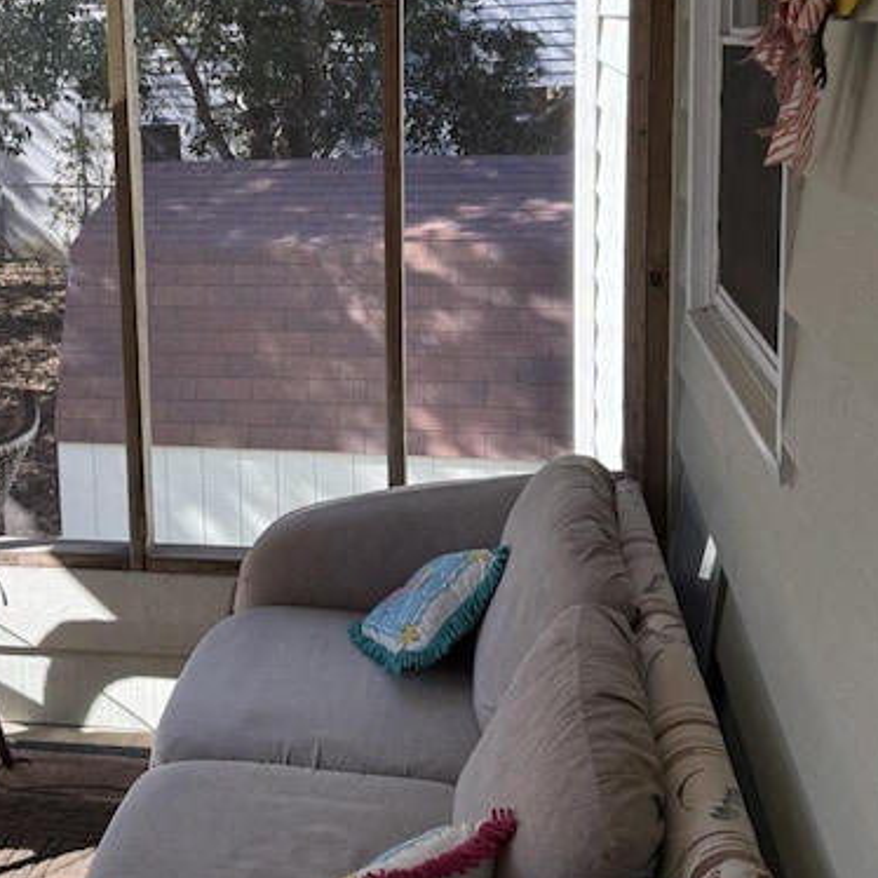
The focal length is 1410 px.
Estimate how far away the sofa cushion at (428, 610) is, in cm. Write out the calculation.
Endpoints: (371, 661), (507, 547)
Physical span ≈ 34.4 cm
Apparent span = √((507 - 371)² + (661 - 547)²) = 177 px
Depth = focal length · physical span / apparent span = 1410 · 34.4 / 177 = 274.0 cm
